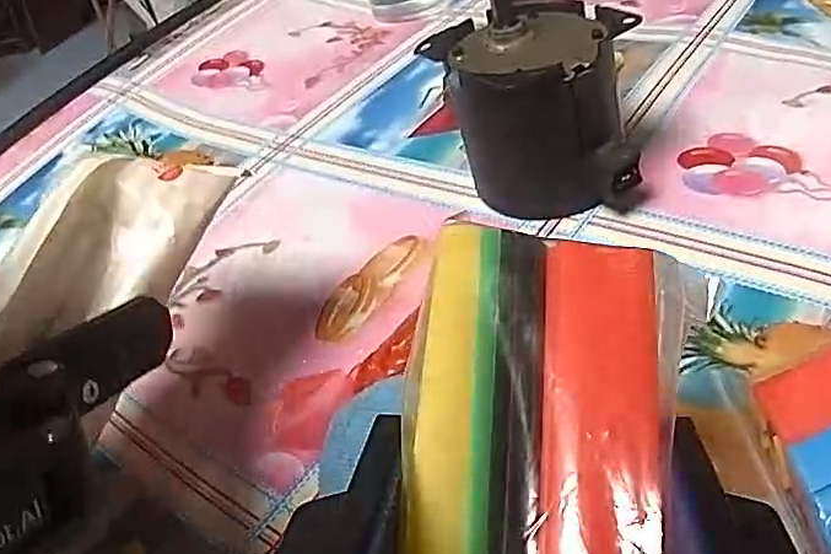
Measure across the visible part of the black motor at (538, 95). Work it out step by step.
Physical size ≈ 8.0 cm
Opposite edges: (483, 202), (586, 5)
Size in the image = √((586 - 483)² + (202 - 5)²) = 222 px
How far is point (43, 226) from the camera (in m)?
0.15
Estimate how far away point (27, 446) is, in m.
0.10
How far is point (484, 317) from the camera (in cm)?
12.5
